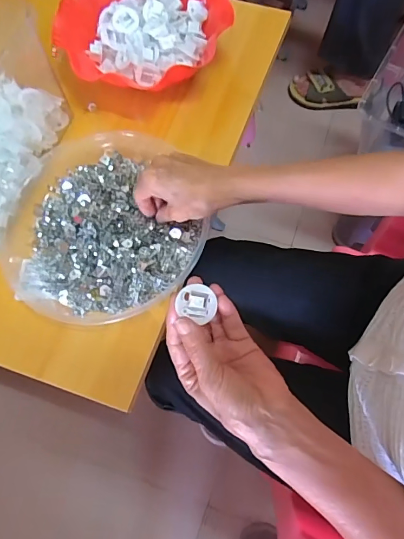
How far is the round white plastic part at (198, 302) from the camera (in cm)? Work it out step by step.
Edges: (174, 305), (217, 305)
Actual size ≈ 3.5 cm
Size in the image = 217 − 174 = 43 px
Focal length ≈ 400 px
Depth = focal length × actual size ÷ size in the image = 400 × 3.5 ÷ 43 = 32.6 cm
